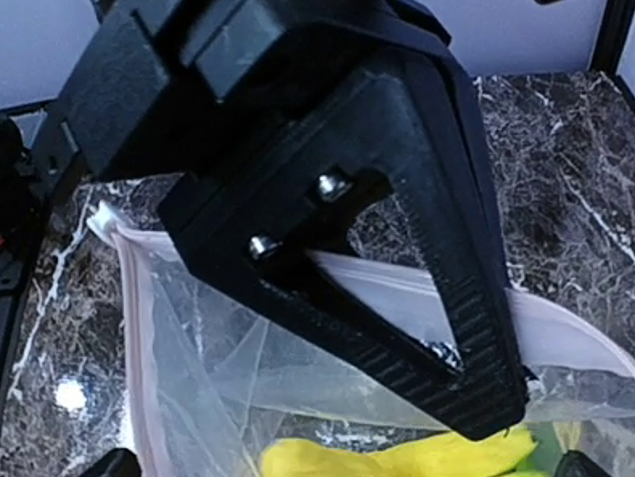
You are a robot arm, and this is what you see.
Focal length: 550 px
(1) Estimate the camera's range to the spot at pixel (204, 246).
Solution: 11.7 cm
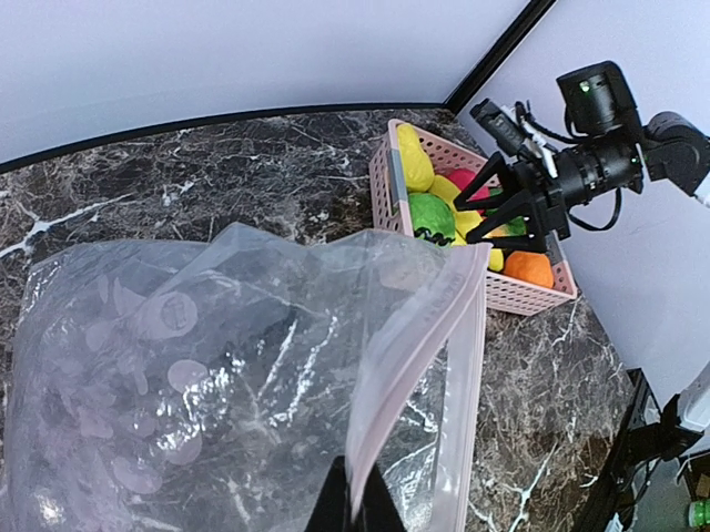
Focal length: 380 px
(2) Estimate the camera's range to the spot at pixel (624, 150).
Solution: 29.4 cm
